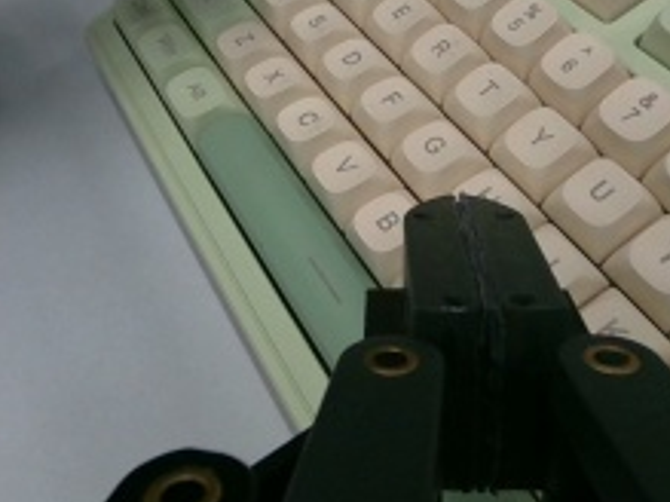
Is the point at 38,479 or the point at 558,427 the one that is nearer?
the point at 558,427

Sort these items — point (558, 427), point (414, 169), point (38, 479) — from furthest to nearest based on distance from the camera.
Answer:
point (38, 479) → point (414, 169) → point (558, 427)

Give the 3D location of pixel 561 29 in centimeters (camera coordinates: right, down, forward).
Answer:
(5.4, -5.3, 15.1)

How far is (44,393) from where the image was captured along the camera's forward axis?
0.180m

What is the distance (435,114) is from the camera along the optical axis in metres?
0.154

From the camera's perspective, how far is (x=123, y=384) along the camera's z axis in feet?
0.574

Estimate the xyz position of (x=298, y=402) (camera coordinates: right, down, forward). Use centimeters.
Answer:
(-0.7, 3.0, 13.7)

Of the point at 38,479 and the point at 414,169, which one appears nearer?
the point at 414,169

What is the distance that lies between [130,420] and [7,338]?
49mm

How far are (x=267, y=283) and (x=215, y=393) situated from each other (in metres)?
0.035

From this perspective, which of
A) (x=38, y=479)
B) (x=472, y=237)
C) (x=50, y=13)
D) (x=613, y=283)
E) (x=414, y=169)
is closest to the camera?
(x=472, y=237)

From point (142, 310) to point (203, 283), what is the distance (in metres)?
0.018

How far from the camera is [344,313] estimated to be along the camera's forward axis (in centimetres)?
13.7

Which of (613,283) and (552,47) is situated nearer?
(613,283)

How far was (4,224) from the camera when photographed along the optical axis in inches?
8.44

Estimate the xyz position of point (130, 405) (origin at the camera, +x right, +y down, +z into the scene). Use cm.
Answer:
(-5.0, 3.8, 17.2)

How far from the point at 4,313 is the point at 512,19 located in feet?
0.523

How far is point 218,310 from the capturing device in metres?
0.178

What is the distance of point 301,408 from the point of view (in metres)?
0.136

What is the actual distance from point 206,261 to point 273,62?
0.056 meters

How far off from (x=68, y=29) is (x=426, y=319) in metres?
0.234

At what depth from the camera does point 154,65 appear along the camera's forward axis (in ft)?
0.628

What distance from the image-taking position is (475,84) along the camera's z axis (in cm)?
15.4
